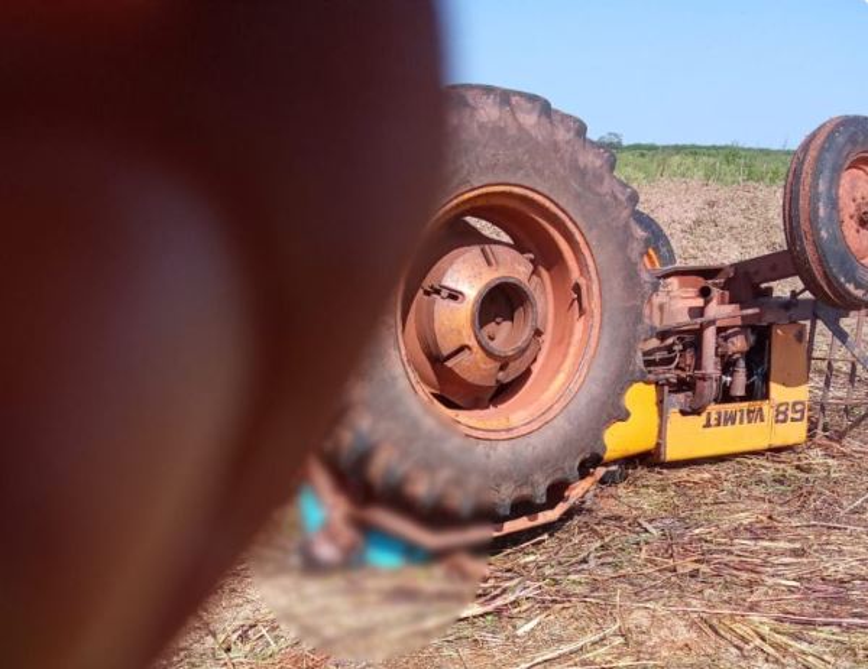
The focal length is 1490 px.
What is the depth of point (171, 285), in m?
2.087
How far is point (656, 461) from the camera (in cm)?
608.8
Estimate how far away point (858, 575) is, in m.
5.136
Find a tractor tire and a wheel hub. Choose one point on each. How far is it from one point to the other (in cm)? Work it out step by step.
Tractor tire: pixel (599, 305), depth ~ 467.8 cm
Wheel hub: pixel (479, 321), depth ~ 447.7 cm
Offset across the image ~ 38.6 cm
Depth offset = 467.8 - 447.7 = 20.1 cm
Total distance = sqrt(offset across the image**2 + depth offset**2) = sqrt(38.6**2 + 20.1**2) = 43.5 cm
